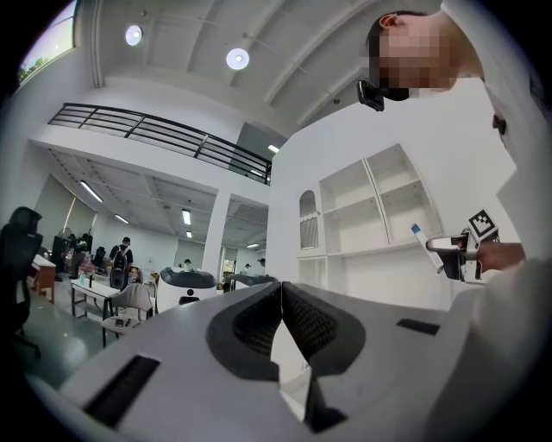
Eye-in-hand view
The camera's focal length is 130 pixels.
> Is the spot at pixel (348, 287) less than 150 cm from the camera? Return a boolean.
true
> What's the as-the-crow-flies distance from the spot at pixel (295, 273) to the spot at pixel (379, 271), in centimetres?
91.4 cm
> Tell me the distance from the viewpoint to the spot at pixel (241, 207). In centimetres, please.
289.6 cm
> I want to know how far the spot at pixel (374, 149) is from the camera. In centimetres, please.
97.5 cm
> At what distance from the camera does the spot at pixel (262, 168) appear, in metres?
3.018 m
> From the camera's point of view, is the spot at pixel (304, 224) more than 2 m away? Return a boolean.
false
